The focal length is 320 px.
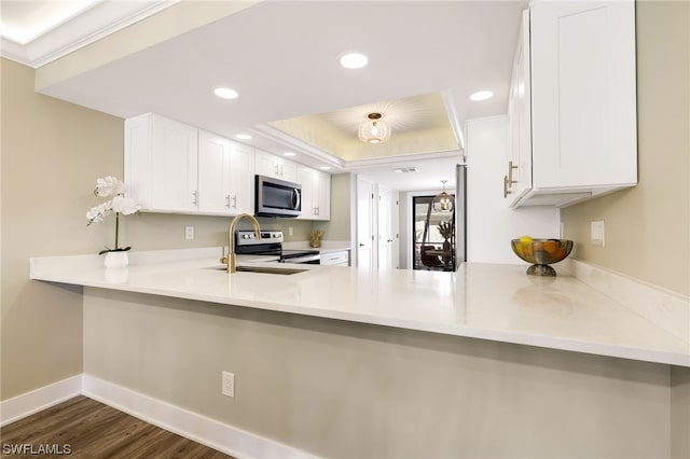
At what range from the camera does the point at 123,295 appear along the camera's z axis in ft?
6.98

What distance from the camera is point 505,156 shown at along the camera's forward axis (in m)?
2.50

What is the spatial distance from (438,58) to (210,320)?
1.88 meters

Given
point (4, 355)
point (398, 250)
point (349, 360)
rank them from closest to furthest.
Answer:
point (349, 360)
point (4, 355)
point (398, 250)

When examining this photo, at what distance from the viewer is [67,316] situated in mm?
2314

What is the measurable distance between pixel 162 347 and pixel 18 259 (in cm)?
112

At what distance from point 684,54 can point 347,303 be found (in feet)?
3.74

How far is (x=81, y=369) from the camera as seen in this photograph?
236cm

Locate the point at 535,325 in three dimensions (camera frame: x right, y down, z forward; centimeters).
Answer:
(51, 26, 86)

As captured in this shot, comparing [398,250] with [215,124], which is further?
[398,250]

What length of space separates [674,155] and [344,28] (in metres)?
1.30

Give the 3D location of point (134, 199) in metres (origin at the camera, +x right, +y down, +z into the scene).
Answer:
(-1.63, -0.23, 2.48)

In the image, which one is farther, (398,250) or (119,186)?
(398,250)

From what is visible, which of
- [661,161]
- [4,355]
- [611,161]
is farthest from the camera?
[4,355]

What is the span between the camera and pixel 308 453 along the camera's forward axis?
149 centimetres

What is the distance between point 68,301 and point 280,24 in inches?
94.7

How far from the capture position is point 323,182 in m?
4.93

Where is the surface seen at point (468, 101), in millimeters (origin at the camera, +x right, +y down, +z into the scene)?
(872, -903, 2271)

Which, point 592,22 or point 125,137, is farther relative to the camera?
point 125,137

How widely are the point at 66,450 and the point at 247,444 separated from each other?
97cm

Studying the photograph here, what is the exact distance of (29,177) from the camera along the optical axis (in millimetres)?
2082

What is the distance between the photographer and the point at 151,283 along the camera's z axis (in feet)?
5.23

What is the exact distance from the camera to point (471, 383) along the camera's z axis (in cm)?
118
